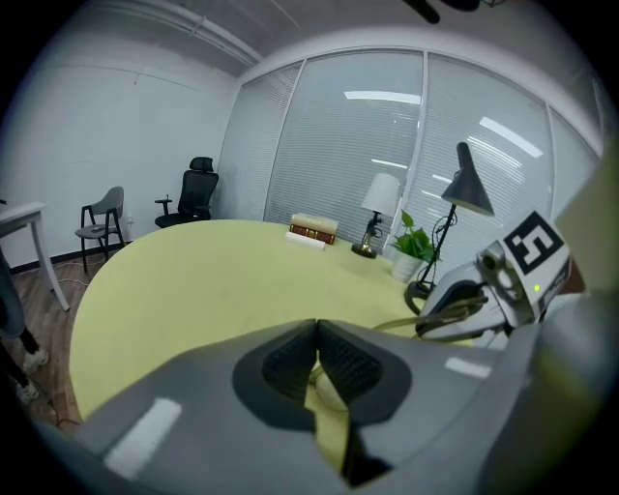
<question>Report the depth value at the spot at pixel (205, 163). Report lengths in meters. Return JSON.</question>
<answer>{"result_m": 1.43}</answer>
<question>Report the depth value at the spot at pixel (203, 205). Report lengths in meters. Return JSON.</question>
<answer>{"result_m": 1.54}</answer>
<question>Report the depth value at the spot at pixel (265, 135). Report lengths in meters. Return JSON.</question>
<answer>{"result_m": 1.21}</answer>
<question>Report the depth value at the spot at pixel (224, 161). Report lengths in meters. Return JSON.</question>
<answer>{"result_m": 1.59}</answer>
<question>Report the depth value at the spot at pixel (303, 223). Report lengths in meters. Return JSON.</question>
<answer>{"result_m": 0.68}</answer>
